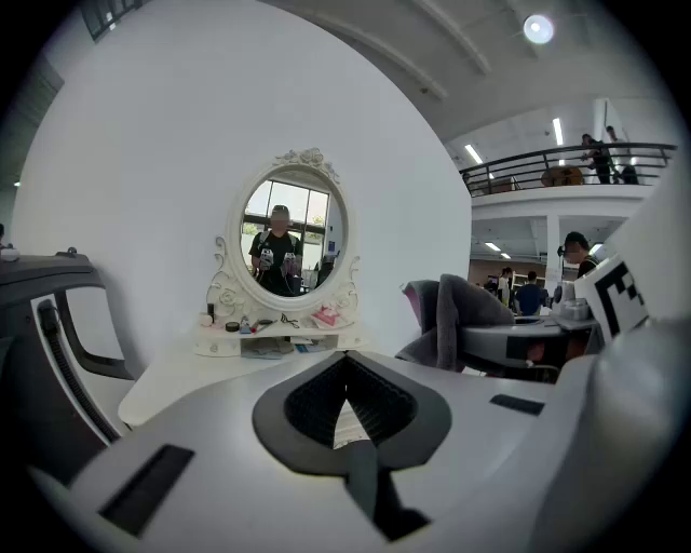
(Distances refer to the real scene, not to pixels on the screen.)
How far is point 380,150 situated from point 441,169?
0.674 meters

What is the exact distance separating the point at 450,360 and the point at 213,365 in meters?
0.628

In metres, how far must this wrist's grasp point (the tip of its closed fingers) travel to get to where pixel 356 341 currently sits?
0.627

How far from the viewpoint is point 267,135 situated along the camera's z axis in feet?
1.675

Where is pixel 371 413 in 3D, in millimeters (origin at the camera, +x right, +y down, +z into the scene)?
(16, 80, 77)

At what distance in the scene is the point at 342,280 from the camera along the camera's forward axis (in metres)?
0.752

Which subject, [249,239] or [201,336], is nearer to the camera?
[201,336]

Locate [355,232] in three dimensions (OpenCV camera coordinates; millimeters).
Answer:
(53, -200, 751)

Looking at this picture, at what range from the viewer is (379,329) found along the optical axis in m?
0.914

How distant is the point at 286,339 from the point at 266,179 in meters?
0.662

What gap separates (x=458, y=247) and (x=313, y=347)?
4.662 feet

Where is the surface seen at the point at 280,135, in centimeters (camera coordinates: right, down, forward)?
(-26.9, -58.7, 53.3)

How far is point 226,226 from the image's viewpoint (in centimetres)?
50.9

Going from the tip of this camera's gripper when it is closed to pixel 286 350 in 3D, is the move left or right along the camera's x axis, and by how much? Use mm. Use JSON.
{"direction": "left", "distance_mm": 226}

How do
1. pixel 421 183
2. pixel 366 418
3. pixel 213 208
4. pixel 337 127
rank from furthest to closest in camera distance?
pixel 421 183
pixel 337 127
pixel 213 208
pixel 366 418

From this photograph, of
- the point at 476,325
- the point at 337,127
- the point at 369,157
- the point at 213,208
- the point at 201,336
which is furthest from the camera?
the point at 369,157

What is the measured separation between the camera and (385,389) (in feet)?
0.224

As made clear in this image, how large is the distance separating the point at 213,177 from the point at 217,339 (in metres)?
0.589

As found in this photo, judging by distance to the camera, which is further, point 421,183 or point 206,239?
point 421,183

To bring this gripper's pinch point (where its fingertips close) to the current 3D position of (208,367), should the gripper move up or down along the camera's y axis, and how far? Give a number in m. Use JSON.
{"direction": "down", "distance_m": 0.240}

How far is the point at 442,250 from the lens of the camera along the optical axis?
3.731 ft

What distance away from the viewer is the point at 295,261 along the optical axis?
68.2 cm

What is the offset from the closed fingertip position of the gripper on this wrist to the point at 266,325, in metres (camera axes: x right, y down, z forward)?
(-0.310, 0.143, 0.469)

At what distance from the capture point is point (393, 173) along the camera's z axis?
82.8 centimetres

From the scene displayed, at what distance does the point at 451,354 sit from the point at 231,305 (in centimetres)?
68.1

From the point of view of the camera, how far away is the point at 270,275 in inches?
25.08
